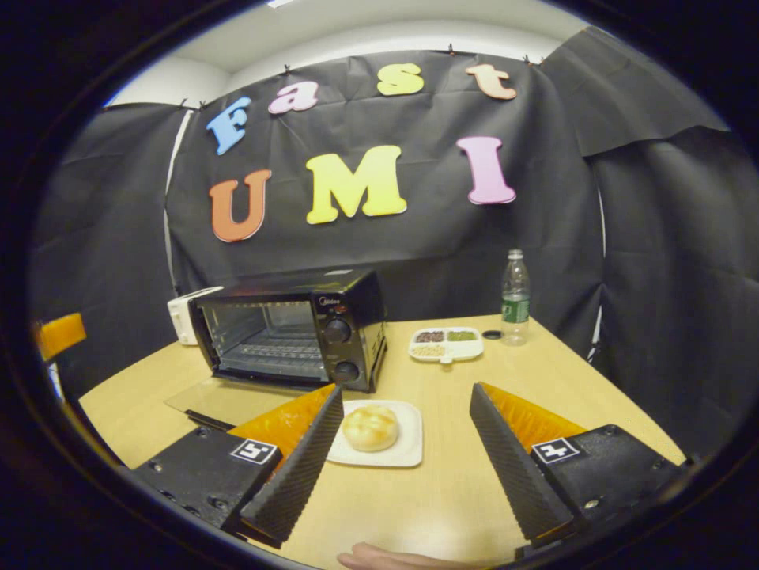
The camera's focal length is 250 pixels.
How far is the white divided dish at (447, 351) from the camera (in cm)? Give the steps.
Actual size ~ 16.1 cm
Opposite edges: (409, 345), (483, 345)
Apparent size = 483 - 409 = 74 px
Distance = focal length * actual size / apparent size = 250 * 16.1 / 74 = 54.4 cm
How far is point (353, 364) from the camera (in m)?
0.361
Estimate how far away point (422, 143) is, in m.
0.758
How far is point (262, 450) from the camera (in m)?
0.062
